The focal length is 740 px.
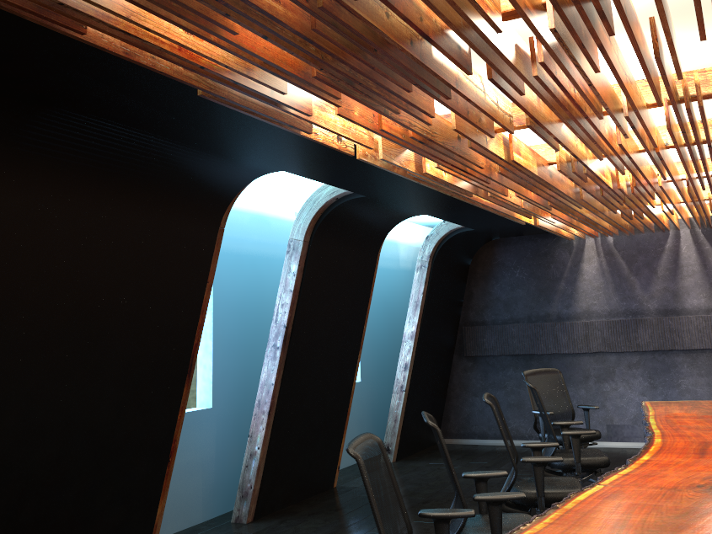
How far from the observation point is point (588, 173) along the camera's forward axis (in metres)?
6.05

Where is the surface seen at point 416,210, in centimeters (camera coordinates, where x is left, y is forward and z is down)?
(-68, 831, -63)

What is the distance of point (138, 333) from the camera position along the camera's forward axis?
5.67 meters

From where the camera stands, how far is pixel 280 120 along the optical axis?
13.4ft

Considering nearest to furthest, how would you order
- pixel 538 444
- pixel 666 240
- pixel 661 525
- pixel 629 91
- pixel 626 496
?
pixel 661 525, pixel 629 91, pixel 626 496, pixel 538 444, pixel 666 240

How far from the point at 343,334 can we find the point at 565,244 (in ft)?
14.2

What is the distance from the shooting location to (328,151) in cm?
536

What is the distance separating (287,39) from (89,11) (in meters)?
0.75

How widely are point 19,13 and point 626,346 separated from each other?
9.71 metres

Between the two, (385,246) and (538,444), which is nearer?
(538,444)

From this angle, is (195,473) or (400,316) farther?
(400,316)

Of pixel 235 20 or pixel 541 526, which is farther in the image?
pixel 541 526

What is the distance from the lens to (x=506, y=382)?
37.6ft

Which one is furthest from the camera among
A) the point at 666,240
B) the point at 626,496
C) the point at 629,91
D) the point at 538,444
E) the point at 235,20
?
the point at 666,240

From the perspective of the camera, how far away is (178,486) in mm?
7420

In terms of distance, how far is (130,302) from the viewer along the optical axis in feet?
18.1

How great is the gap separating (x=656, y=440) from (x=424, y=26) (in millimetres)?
4281

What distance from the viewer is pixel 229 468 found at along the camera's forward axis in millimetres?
8118

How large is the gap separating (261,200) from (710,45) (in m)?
5.45

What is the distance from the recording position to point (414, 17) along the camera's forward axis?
9.33 ft

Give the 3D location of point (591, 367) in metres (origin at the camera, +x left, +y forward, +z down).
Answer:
(-3.40, 10.88, 1.43)

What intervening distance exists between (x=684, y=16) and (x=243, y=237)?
548 cm

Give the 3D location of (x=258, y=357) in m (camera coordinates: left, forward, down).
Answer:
(1.11, 8.68, 1.01)
